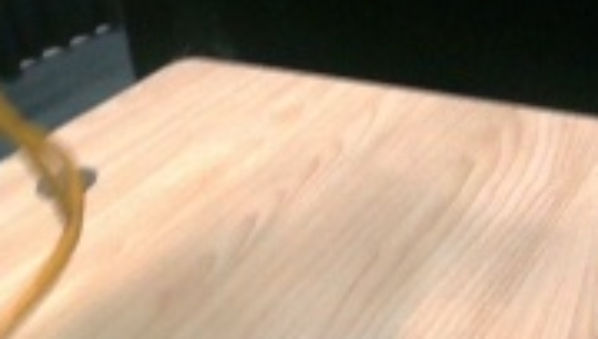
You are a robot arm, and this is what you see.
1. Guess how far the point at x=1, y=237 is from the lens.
around 0.502 m
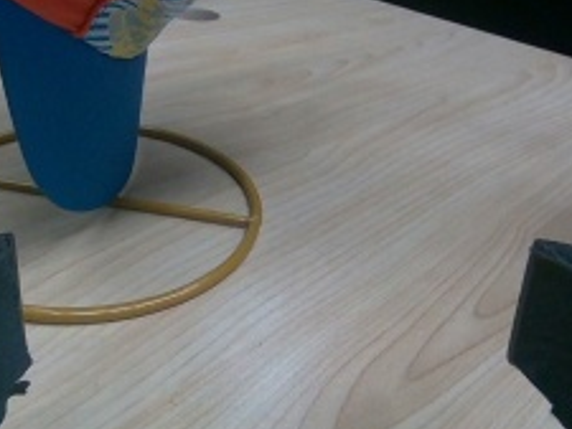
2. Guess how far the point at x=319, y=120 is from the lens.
around 0.368 m
